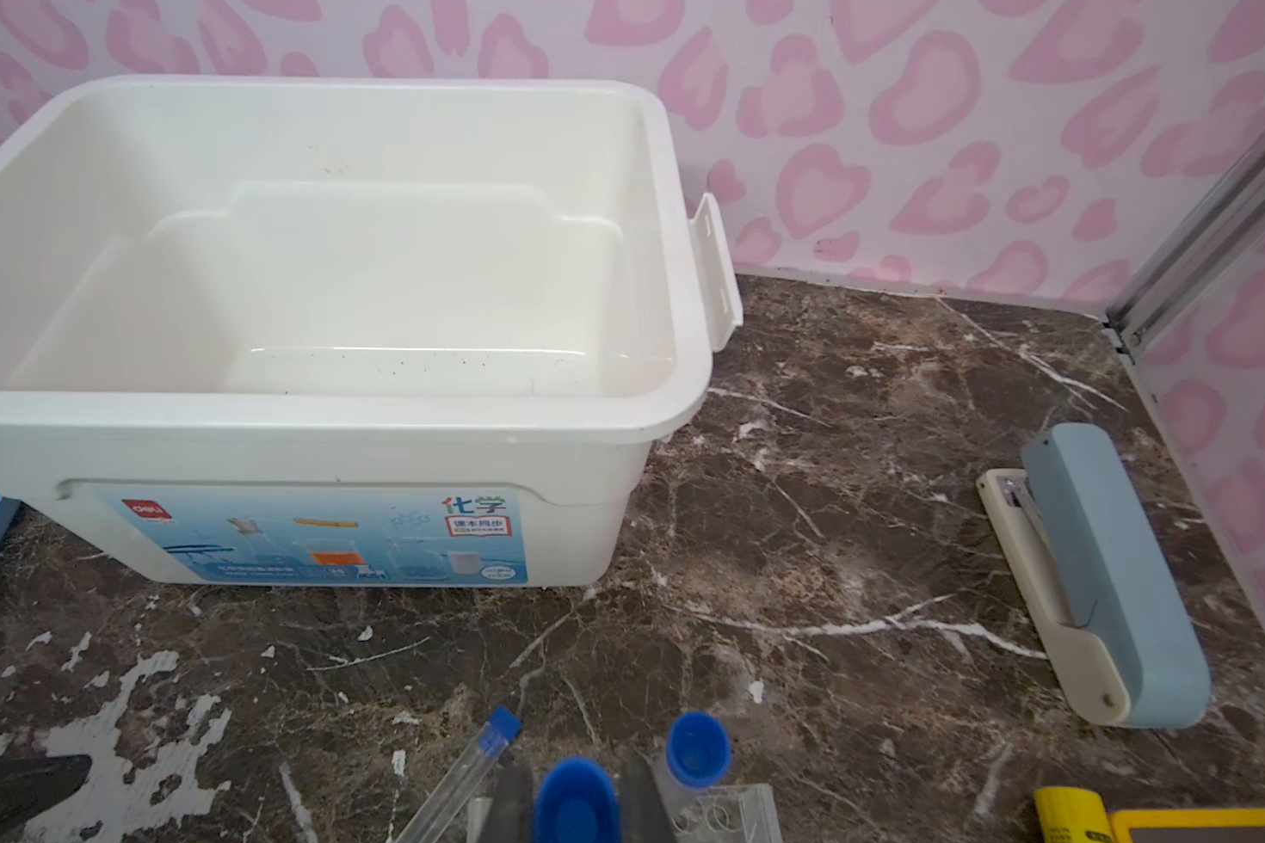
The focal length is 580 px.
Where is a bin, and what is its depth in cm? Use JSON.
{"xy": [308, 329], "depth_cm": 42.4}
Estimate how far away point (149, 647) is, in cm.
32.0
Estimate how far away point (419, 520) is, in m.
0.26
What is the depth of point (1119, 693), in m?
0.28
